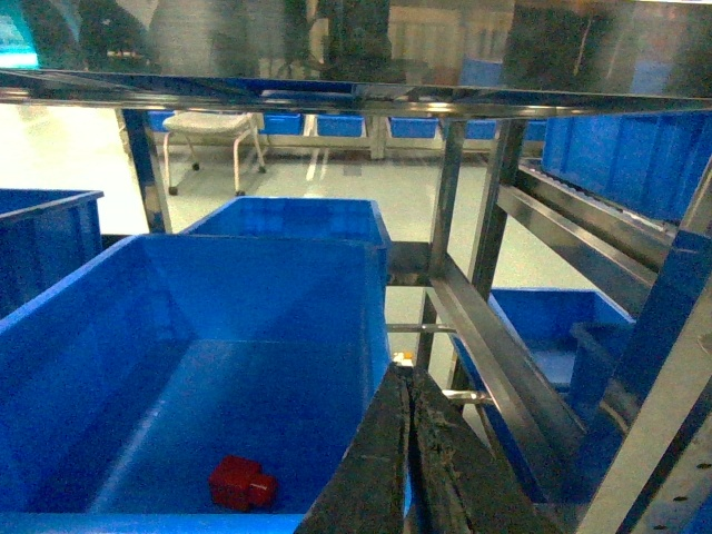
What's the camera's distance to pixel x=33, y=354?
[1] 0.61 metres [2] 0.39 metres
[2] 0.39 metres
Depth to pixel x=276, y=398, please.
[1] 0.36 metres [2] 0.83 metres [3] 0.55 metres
[3] 0.55 metres
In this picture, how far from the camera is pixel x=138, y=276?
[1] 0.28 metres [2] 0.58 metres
[2] 0.58 metres
